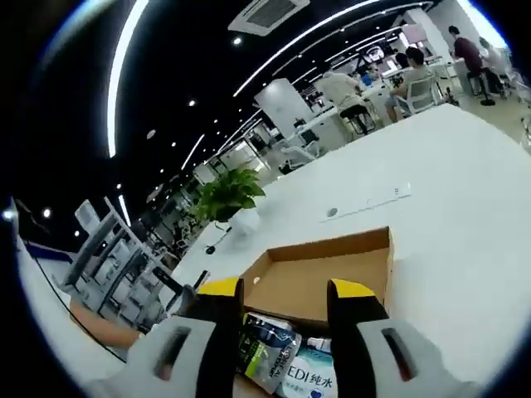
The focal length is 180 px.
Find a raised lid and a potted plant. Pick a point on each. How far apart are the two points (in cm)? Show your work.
Raised lid: pixel (324, 265), depth ≈ 31.9 cm
Potted plant: pixel (229, 196), depth ≈ 74.8 cm
Gap in the image plane ≈ 34.4 cm
Depth gap = 74.8 - 31.9 = 42.9 cm
Total distance = sqrt(gap in the image plane^2 + depth gap^2) = sqrt(34.4^2 + 42.9^2) = 55.0 cm
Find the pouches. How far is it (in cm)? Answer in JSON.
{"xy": [270, 348], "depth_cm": 21.3}
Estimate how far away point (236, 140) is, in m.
5.606
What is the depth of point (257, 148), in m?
5.677
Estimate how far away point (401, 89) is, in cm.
141.0
